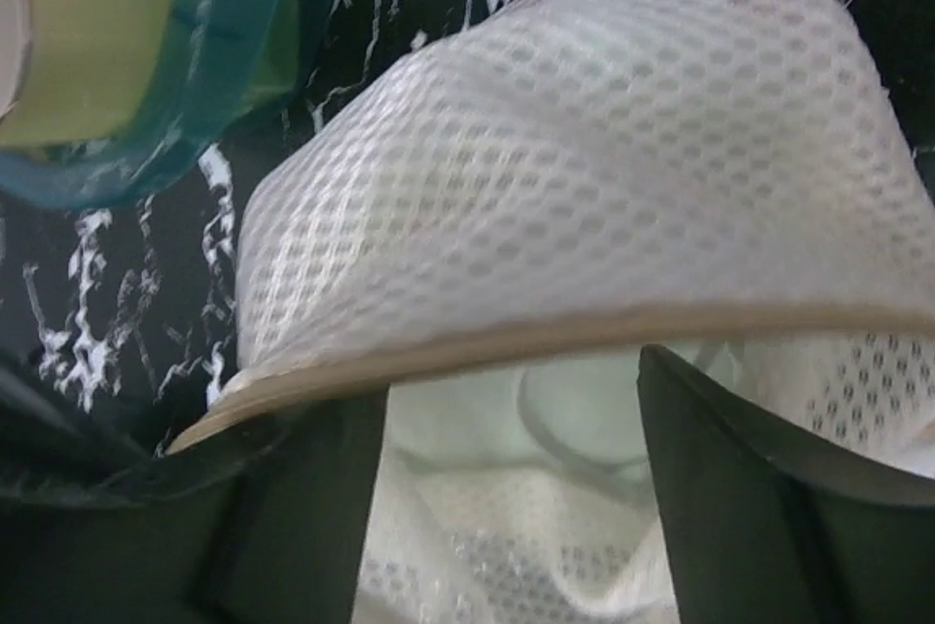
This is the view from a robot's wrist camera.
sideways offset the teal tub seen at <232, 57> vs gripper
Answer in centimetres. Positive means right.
-8.0

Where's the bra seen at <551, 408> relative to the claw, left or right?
right

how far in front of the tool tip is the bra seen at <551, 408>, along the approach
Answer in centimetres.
1.0

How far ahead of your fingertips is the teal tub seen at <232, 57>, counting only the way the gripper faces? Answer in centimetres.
8.4

